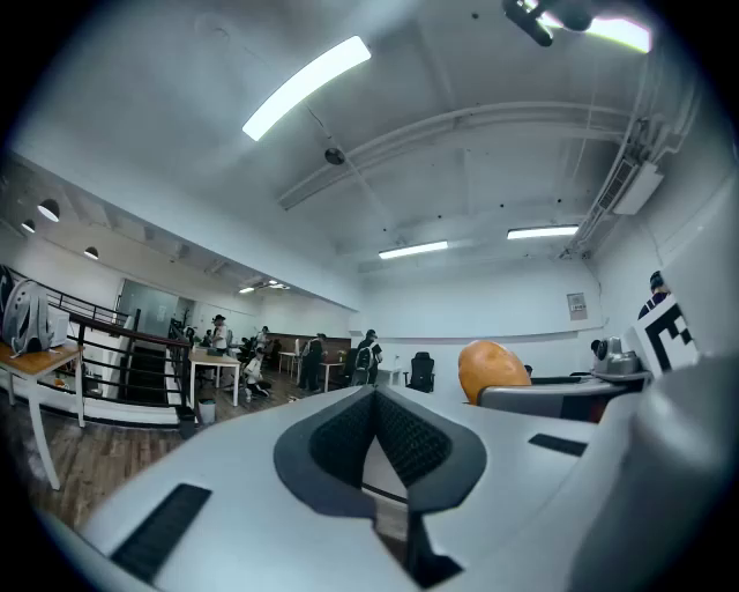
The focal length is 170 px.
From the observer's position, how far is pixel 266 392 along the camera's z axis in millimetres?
3129

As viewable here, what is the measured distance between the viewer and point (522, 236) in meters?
2.23

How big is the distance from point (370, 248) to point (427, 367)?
3126mm

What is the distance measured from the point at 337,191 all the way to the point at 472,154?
2085 millimetres

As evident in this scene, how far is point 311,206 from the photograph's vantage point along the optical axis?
3.04 meters

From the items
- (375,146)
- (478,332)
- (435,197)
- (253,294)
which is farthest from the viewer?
(253,294)

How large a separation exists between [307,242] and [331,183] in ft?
4.63

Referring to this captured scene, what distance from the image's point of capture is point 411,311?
175.40 inches

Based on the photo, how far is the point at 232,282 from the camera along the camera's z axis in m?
5.74

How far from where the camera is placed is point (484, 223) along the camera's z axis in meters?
2.93

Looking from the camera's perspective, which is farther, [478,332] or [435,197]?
[478,332]

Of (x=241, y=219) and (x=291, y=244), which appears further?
(x=291, y=244)

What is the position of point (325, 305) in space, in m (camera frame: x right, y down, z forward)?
(-1.603, 0.260, 5.825)

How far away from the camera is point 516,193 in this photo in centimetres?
213.5

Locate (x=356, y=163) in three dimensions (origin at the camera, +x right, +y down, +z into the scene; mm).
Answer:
(-225, -1907, 2108)

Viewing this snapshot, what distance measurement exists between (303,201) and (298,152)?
861 mm

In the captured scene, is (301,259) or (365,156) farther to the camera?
(301,259)

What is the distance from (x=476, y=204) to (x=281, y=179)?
338.0cm

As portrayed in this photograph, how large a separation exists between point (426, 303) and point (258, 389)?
171.38 inches

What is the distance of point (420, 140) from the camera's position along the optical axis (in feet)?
5.59

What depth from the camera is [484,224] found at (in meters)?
2.96

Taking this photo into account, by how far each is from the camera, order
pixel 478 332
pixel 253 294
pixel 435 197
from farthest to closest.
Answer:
pixel 253 294
pixel 478 332
pixel 435 197

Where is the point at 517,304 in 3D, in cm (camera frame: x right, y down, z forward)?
(325.5, 14.4, 323.9)
